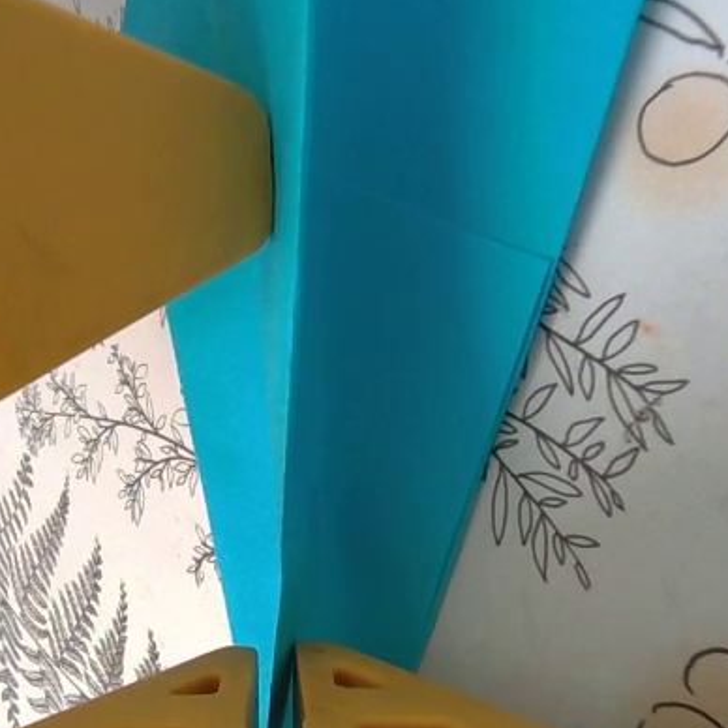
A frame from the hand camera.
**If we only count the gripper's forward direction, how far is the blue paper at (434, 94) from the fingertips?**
0.015m or so.

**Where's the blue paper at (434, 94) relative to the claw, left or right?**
Right, that's it.

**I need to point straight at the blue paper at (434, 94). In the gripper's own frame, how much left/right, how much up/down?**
You'd move 0.016m right and 0.068m up.

